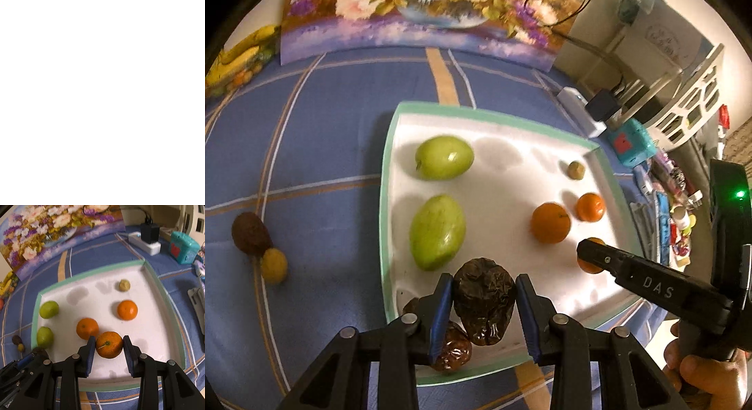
Question: Let me know the depth of the floral painting near (58, 238). No need to be exact.
Answer: 30 centimetres

Question: Let me know the depth of the white power strip near (144, 243). No need to be exact.
Answer: 22 centimetres

Question: Let me know the depth of the spot at pixel (173, 348). No need to be exact.
Answer: 12 centimetres

Question: Let me know the depth of the spot at pixel (123, 379). No need to be exact.
Answer: 13 centimetres

Question: Let me know the depth of the spot at pixel (38, 275). No need to be exact.
Answer: 33 centimetres

Question: Let me know the depth of the spot at pixel (118, 379). No need to be exact.
Answer: 13 centimetres

